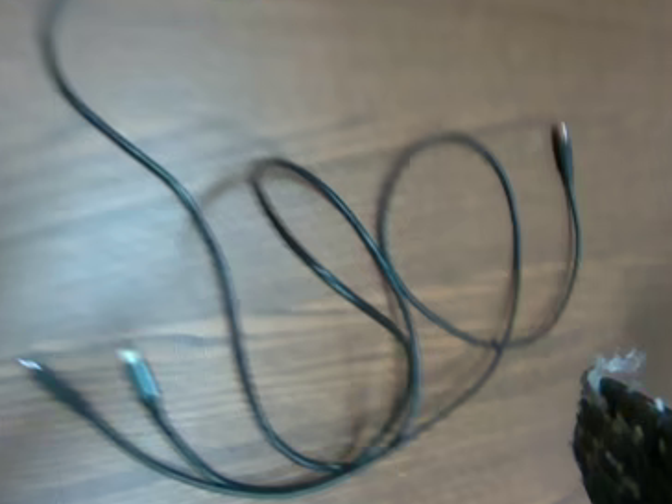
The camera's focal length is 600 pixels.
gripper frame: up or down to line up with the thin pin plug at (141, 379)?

down

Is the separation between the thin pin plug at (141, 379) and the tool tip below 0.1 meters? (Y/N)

N

